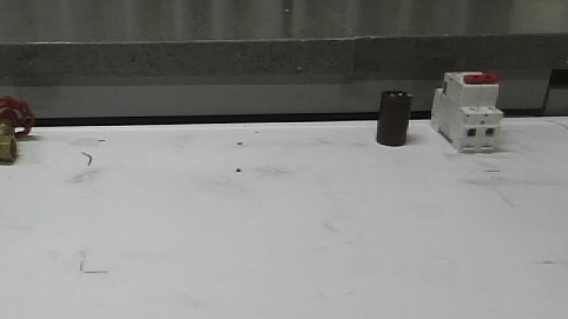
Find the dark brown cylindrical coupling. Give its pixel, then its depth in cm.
(395, 107), 57.5 cm
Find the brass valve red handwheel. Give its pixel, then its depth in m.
(8, 119), 0.600 m
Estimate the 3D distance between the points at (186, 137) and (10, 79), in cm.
20.4
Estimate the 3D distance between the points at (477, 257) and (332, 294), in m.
0.119
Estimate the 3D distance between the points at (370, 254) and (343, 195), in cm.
8.9
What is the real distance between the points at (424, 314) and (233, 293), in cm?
11.9
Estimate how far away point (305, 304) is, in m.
0.369
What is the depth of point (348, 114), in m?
0.666
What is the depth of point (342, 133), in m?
0.627
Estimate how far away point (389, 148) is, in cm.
58.3
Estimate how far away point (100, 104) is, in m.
0.659
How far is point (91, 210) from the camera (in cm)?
48.4
